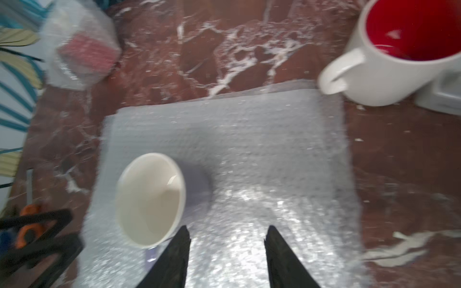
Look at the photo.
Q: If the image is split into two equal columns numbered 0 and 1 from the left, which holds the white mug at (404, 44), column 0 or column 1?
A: column 1
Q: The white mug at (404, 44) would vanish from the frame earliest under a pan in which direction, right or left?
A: left
